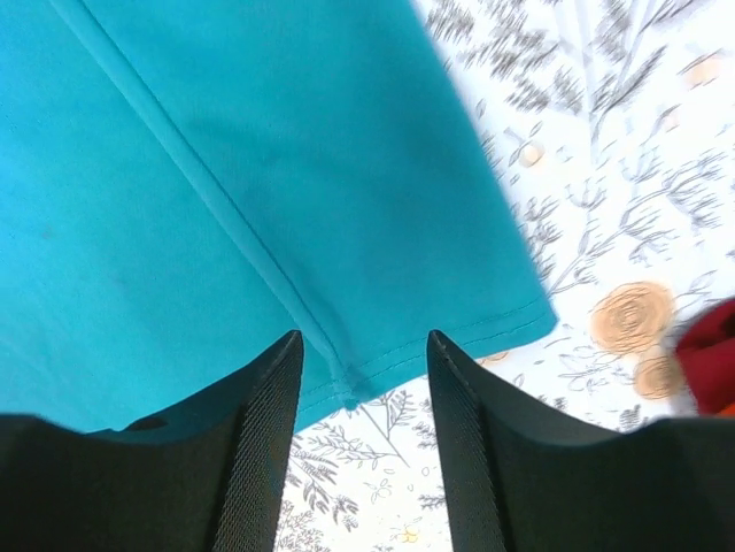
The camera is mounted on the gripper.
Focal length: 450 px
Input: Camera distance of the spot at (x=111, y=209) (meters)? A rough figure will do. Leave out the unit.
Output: 0.19
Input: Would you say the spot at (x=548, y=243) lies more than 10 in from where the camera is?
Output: No.
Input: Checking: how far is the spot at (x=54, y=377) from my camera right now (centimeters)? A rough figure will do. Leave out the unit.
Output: 23
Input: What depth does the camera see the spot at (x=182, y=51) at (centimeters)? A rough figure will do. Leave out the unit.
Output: 17
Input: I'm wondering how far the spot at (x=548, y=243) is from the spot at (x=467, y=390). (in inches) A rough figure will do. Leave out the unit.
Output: 5
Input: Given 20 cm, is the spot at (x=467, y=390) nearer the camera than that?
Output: Yes.
